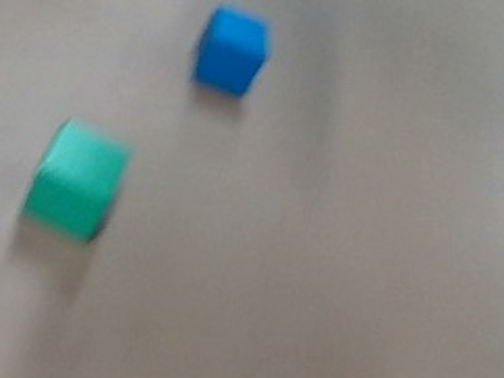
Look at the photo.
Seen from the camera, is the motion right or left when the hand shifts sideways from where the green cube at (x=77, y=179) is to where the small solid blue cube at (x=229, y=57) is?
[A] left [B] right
[B]
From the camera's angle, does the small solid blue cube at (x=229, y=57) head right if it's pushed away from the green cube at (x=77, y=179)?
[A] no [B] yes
[B]
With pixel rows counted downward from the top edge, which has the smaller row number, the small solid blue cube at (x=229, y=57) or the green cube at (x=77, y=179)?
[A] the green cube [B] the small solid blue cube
[B]
